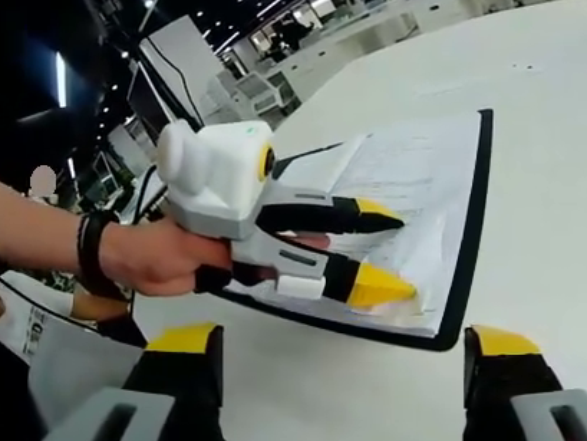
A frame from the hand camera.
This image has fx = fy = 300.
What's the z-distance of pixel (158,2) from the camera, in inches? It's about 129.4 in away.
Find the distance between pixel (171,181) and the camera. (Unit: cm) The depth is 17.8 cm.
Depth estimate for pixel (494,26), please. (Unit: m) That's 0.553 m.
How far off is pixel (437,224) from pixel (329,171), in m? ~0.233 m
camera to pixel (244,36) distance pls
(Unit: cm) It's roughly 483.3 cm from the lens.
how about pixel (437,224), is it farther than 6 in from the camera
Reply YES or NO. YES
